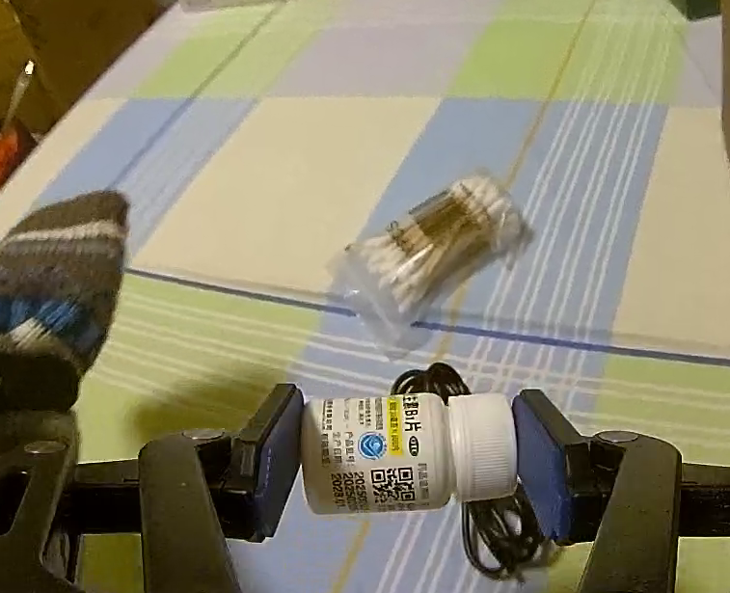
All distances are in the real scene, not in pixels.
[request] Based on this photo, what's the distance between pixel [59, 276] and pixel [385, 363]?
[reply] 15.5 centimeters
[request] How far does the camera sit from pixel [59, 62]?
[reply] 117.6 centimeters
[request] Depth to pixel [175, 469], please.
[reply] 9.0 centimeters
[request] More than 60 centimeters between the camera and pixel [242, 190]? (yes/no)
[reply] no
